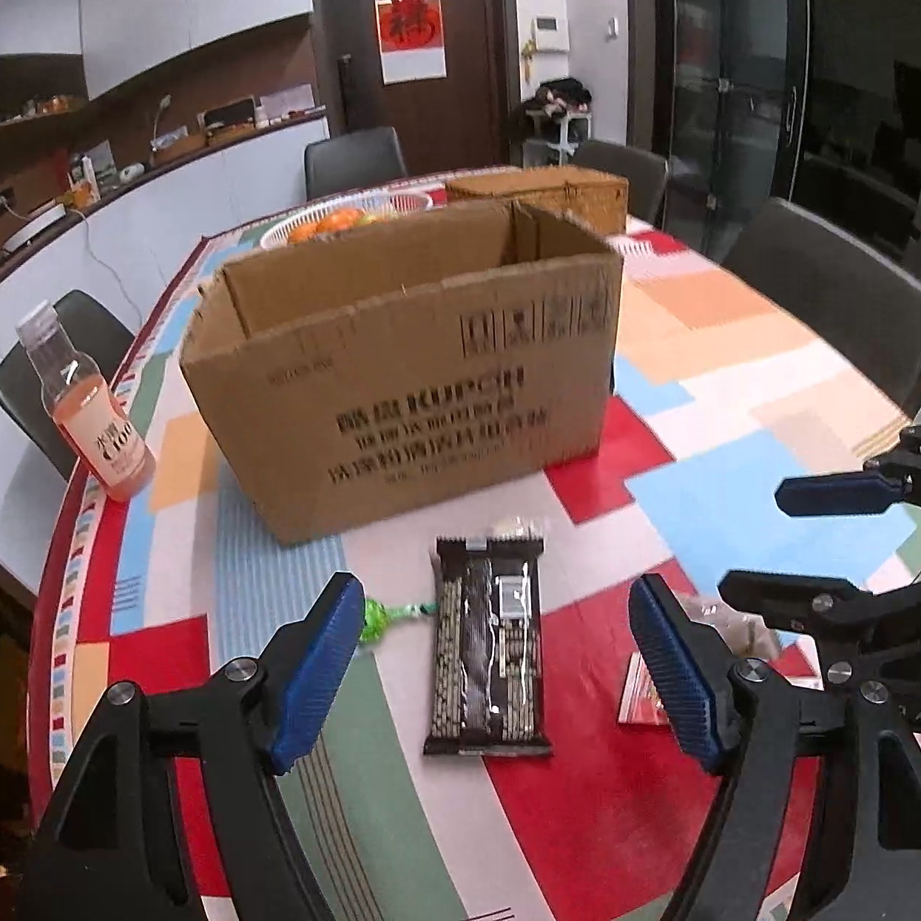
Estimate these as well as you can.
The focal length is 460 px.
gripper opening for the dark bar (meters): 0.054
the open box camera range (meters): 0.219
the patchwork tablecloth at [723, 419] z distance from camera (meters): 0.346
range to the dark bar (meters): 0.217
